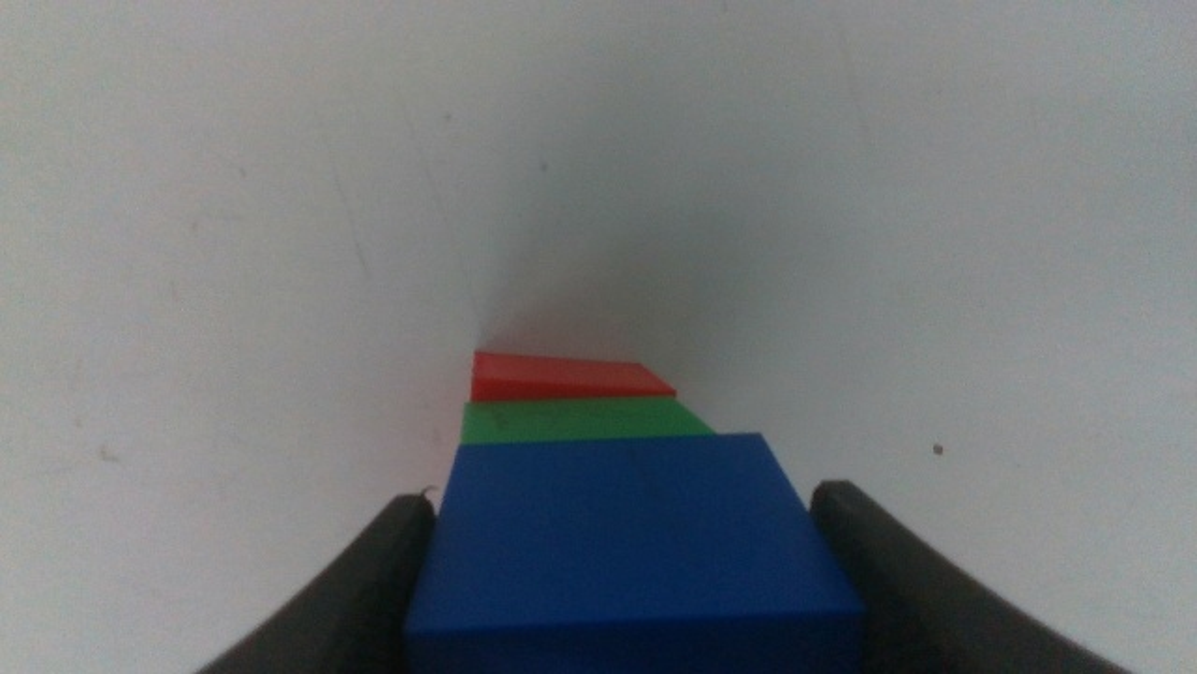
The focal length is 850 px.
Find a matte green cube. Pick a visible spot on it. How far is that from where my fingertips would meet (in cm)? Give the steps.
Where the fingertips would meet: pixel (626, 558), depth ≈ 11.9 cm
Matte green cube: pixel (591, 418), depth ≈ 20.9 cm
Forward = object depth − fingertip depth = 20.9 − 11.9 = 9.0 cm
Right of the fingertips ≈ -0.5 cm
Down from the fingertips ≈ -1.1 cm
Straight-line distance = √(forward² + right² + down²) = √(9.0² + (-0.5)² + (-1.1)²) = 9.1 cm
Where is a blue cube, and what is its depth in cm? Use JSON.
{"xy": [629, 555], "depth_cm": 11.6}
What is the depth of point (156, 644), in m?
0.25
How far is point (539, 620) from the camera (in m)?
0.10
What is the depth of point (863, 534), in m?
0.10
